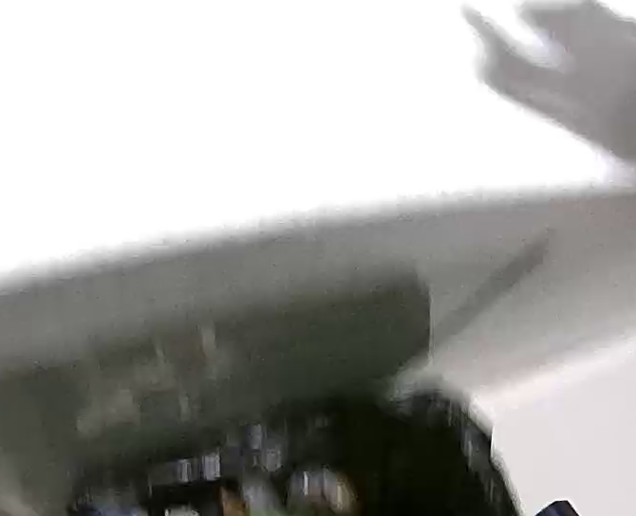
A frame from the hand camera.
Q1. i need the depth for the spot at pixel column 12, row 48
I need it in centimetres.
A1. 14.1 cm

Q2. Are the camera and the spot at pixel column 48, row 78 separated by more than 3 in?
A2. Yes

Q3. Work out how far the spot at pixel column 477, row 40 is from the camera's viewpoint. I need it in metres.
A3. 0.207 m

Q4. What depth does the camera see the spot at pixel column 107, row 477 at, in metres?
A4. 0.433 m

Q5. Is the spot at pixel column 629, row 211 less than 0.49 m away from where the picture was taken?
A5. Yes

